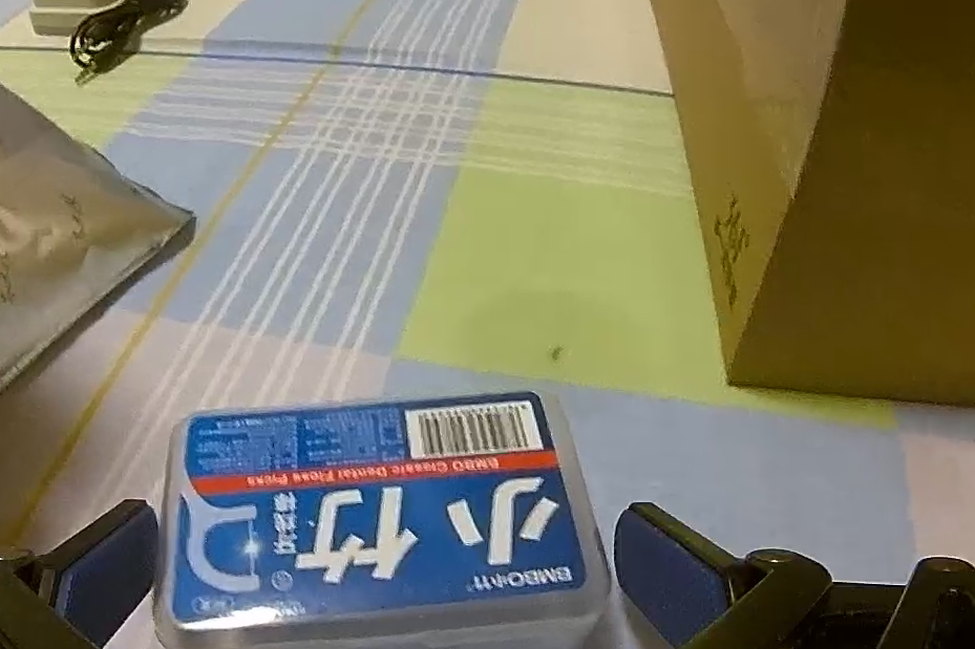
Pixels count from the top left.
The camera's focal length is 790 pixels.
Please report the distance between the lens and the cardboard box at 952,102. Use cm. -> Depth: 13.0 cm.
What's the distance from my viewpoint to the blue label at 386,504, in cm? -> It's about 12.9 cm away.
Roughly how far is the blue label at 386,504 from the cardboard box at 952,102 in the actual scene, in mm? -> ~142 mm
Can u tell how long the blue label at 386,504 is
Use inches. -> around 2.6 in
